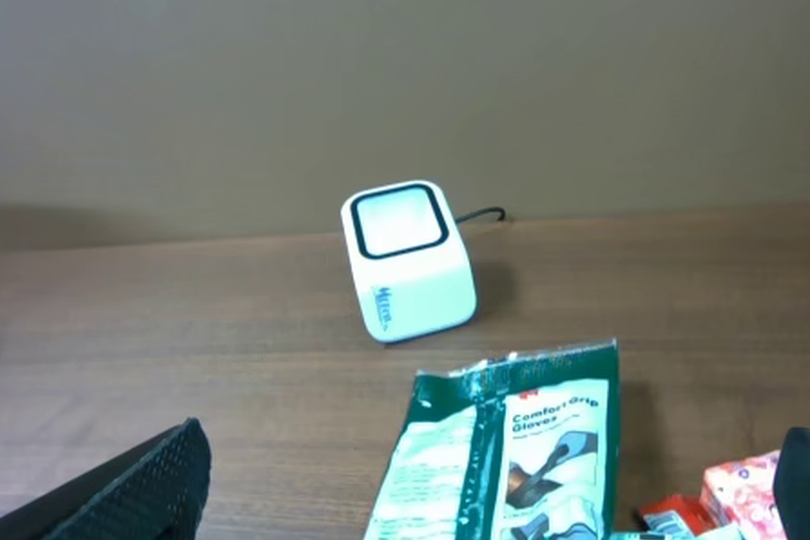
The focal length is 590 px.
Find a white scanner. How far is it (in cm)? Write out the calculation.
Pixel: (403, 240)
Edge pixels: (351, 273), (462, 245)
Apparent size = sqrt((462 - 351)^2 + (273 - 245)^2) = 114 px
Physical size: about 8.8 cm
Depth = focal length * physical size / apparent size = 590 * 8.8 / 114 = 45.5 cm
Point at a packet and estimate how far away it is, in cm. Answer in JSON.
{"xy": [495, 495], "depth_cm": 28.7}
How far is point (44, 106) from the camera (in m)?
0.673
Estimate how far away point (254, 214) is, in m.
0.700
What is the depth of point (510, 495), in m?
0.282
